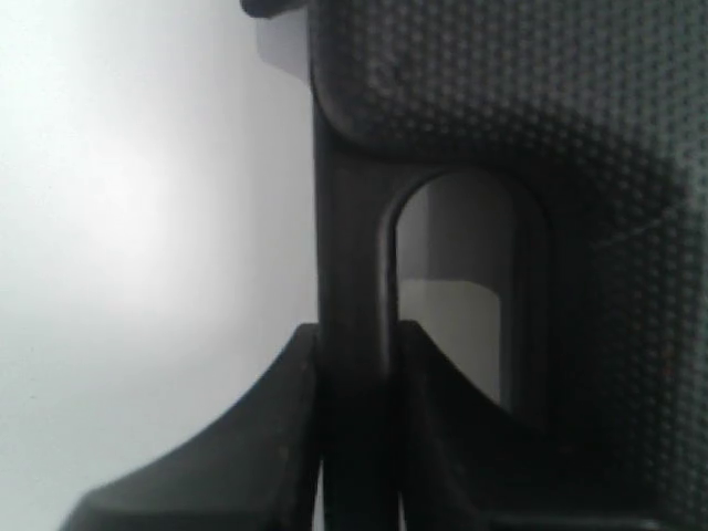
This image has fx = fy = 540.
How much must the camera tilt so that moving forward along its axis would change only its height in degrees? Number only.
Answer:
12
